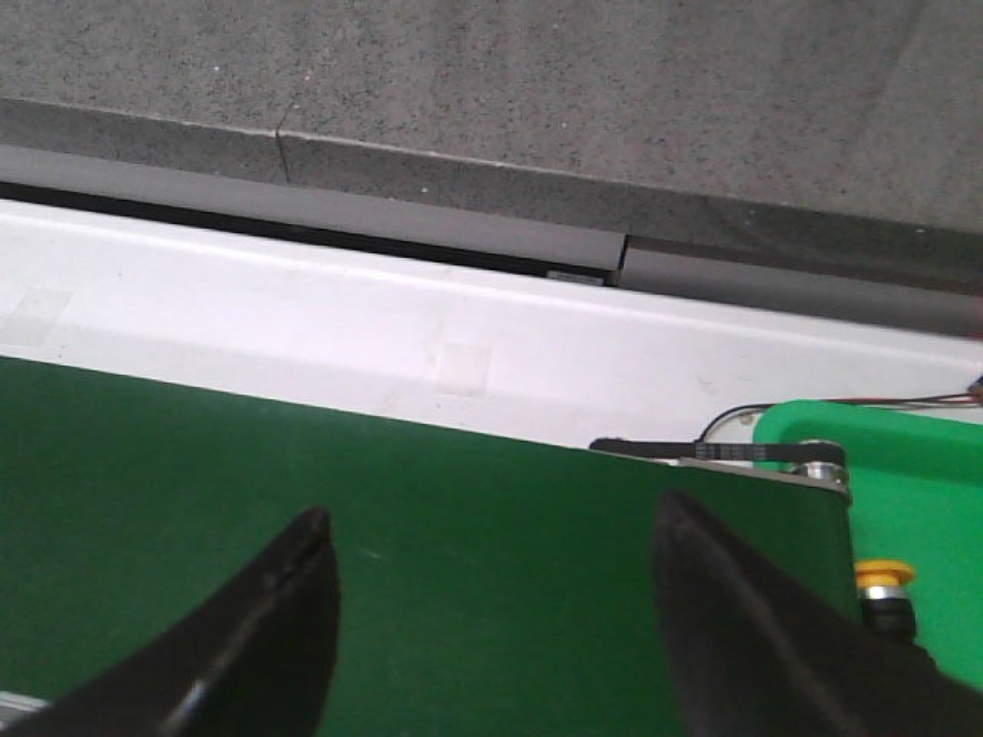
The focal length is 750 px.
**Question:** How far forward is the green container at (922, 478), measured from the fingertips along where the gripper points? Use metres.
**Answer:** 0.261

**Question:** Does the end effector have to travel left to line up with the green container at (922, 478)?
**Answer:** No

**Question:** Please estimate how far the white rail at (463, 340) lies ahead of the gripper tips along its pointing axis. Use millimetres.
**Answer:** 341

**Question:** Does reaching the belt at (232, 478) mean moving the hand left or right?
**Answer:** left

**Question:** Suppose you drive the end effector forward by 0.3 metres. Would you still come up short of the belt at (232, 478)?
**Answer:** No

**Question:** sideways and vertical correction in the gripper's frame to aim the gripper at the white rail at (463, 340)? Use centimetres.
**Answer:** left: 1.7; down: 8.6

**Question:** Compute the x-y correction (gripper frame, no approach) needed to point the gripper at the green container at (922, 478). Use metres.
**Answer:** right: 0.234; down: 0.138

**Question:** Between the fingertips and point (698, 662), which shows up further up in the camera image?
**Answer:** The fingertips

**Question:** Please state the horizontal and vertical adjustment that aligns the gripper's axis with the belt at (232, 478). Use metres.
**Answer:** left: 0.115; down: 0.099

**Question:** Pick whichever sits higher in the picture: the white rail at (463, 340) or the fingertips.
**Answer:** The white rail at (463, 340)

